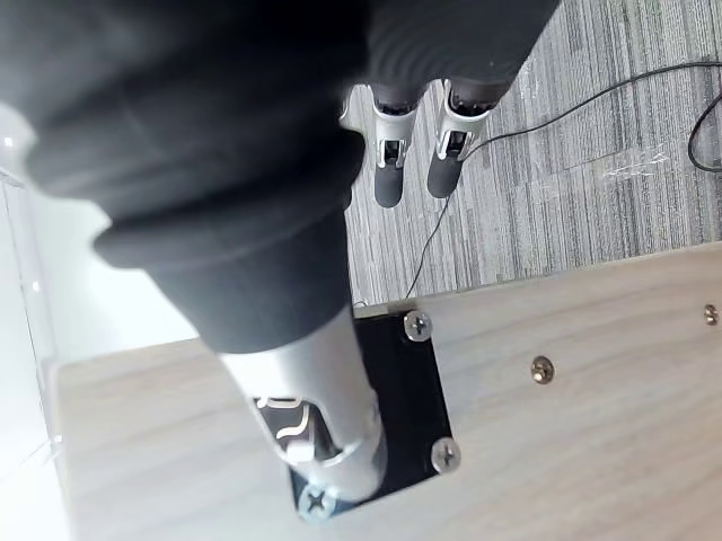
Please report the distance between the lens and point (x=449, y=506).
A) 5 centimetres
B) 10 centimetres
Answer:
B)
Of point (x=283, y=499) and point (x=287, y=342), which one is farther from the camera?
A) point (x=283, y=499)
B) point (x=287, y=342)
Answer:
A)
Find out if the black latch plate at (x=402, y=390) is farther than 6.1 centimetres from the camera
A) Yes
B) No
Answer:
A)
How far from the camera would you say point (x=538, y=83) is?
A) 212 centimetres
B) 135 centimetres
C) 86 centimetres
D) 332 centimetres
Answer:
C)
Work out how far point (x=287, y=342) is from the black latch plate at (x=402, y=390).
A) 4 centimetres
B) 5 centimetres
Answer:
B)
